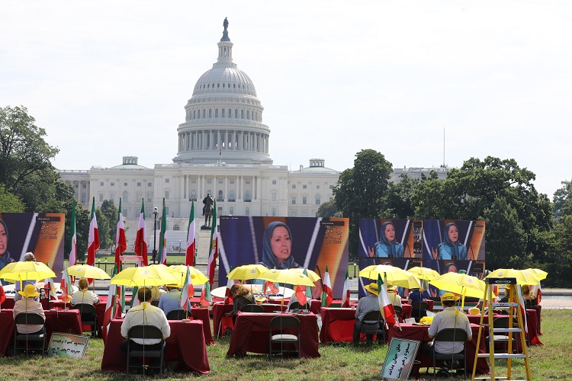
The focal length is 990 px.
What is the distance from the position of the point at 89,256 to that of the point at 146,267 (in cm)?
662

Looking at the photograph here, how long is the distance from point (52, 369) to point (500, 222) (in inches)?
1785

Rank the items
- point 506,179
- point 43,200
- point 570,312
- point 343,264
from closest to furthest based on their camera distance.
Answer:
point 570,312 < point 343,264 < point 506,179 < point 43,200

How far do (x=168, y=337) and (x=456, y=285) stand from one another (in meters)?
5.83

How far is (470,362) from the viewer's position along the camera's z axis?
16.0 metres

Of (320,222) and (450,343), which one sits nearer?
(450,343)

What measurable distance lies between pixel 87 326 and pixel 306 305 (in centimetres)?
480

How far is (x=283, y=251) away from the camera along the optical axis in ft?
121

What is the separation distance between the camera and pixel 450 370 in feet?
53.4

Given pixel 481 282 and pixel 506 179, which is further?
pixel 506 179

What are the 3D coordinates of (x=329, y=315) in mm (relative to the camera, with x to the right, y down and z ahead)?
(877, 2552, 20062)

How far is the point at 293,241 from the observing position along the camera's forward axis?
37094 mm

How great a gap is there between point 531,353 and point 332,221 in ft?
64.2

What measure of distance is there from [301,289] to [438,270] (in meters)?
19.5

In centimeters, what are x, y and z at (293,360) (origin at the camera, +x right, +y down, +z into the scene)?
(13, 294, 1706)

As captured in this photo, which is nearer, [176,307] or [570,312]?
[176,307]

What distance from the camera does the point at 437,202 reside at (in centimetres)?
6481

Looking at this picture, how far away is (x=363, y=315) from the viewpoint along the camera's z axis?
1914 cm

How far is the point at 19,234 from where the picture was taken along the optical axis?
35500mm

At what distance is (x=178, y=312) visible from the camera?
1858 cm

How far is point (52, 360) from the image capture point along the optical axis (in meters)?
16.6

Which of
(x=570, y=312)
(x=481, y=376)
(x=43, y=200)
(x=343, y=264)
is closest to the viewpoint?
(x=481, y=376)

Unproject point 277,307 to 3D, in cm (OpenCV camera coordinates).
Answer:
(-17, 254, 2139)
